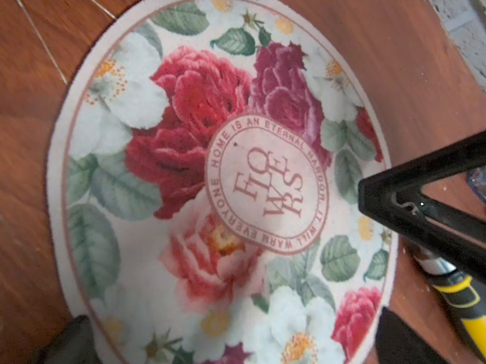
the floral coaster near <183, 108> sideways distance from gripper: 0.9 inches to the left.
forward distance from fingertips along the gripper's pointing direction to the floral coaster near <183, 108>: 2.4 inches.
